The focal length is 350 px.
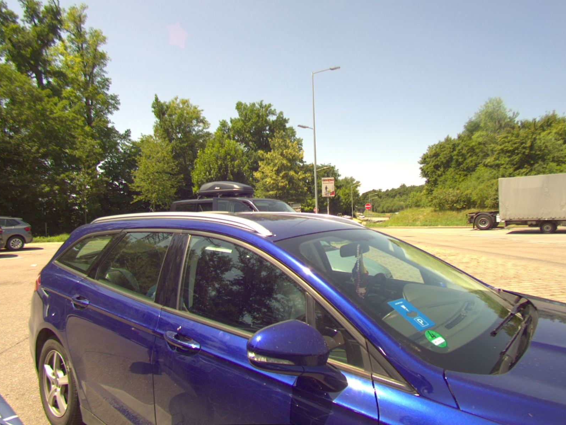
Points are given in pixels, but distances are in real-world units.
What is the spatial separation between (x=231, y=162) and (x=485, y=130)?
37.3m

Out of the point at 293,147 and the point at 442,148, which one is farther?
the point at 442,148

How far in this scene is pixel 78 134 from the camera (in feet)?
95.4

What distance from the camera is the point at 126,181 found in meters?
36.4

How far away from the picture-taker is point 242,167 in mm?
36848

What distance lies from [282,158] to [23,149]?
60.3ft

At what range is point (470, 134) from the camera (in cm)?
5066

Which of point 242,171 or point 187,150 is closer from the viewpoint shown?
point 242,171

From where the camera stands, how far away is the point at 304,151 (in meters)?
24.5

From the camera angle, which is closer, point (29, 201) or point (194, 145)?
point (29, 201)

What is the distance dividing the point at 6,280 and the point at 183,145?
4488 centimetres

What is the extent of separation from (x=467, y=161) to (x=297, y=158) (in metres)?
30.3

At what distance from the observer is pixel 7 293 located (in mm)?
6738

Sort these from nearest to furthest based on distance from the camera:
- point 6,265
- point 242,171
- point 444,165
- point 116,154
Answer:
1. point 6,265
2. point 242,171
3. point 116,154
4. point 444,165

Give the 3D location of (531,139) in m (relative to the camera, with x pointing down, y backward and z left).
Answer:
(-6.80, -35.48, -23.84)

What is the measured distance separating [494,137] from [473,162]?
3979mm

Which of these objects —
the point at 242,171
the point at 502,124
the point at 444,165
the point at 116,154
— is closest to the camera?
the point at 242,171

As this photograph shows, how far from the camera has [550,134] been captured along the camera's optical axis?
40.5 metres

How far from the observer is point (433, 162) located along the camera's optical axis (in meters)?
48.4

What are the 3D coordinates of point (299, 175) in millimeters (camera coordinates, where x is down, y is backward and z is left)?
(-2399, -23730, -1075)

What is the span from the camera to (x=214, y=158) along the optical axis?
34739 millimetres

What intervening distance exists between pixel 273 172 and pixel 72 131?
1840cm

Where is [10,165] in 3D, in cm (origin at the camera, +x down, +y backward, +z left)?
(-332, -2435, 1970)
